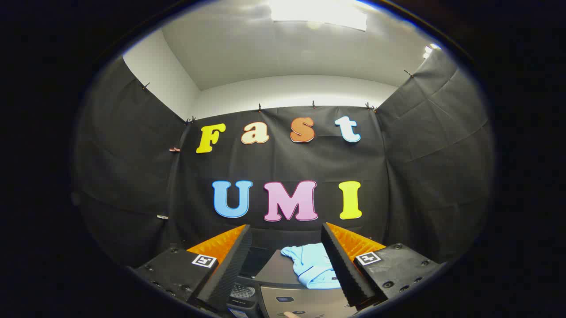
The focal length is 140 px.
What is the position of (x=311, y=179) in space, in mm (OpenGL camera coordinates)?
(171, -112, -969)

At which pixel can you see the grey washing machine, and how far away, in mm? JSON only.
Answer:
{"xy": [283, 270], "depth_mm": 318}

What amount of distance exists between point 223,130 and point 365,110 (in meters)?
1.375

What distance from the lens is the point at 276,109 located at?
1.240 metres

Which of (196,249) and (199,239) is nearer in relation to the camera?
(196,249)

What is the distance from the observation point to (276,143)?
3.602ft

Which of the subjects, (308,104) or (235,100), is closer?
(308,104)

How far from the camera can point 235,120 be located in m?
1.230

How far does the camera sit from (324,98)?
5.608 feet

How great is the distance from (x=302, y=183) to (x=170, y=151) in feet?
4.116

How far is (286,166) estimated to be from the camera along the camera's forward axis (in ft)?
3.347

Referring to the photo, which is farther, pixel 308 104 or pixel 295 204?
pixel 308 104

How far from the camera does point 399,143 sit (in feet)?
2.771

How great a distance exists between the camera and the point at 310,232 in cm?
83.0

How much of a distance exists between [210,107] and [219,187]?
61.07 inches

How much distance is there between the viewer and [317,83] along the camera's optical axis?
1865mm

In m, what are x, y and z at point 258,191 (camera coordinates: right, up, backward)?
(-0.197, -0.203, -0.963)

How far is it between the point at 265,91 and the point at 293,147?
4.411 ft
